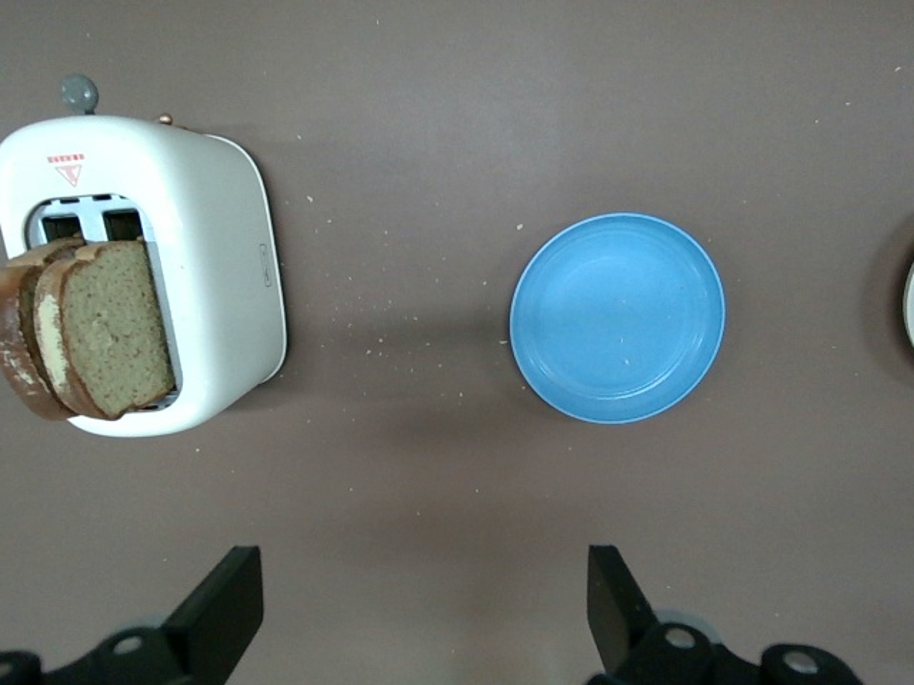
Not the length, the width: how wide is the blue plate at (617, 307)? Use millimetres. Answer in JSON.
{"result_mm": 199}

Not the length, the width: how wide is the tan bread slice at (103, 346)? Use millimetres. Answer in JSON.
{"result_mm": 78}

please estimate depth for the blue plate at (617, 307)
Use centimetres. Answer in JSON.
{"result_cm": 52.8}

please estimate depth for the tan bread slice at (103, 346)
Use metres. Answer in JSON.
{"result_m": 0.337}

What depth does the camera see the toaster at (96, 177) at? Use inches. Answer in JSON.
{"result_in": 14.0}

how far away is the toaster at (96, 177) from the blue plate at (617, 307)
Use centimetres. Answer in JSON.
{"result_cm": 42.8}

